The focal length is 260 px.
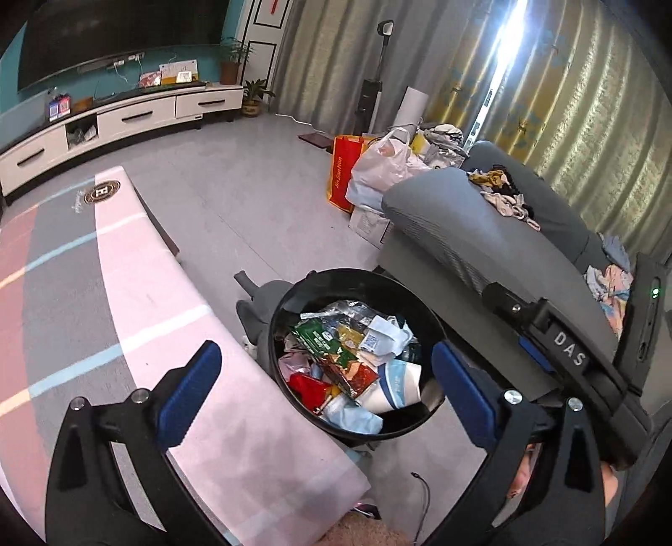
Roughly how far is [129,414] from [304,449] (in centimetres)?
18.0

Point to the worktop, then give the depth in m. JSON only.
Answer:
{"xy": [147, 336], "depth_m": 0.210}

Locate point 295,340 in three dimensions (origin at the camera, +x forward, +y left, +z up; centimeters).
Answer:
(35.0, 4.2, -9.8)

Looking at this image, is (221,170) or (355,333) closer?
(355,333)

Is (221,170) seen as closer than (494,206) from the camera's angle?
No

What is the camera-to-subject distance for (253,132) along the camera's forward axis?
1772mm

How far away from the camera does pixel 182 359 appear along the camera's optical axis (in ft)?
0.685

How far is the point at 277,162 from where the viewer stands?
1.457 meters

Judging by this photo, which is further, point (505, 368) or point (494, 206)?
point (494, 206)

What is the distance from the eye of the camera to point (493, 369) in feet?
2.357

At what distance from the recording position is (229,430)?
17.9 centimetres

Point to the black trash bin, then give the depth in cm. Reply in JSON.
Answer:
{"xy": [357, 357], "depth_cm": 30.3}

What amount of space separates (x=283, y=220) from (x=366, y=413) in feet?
3.005

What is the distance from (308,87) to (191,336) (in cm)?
250.3

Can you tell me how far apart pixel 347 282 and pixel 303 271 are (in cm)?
55.6

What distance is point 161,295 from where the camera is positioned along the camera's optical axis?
246 millimetres

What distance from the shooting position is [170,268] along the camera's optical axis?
0.899ft

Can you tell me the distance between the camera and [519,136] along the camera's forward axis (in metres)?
1.131

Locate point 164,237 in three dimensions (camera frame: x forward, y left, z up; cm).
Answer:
(61.3, 44.8, 9.4)
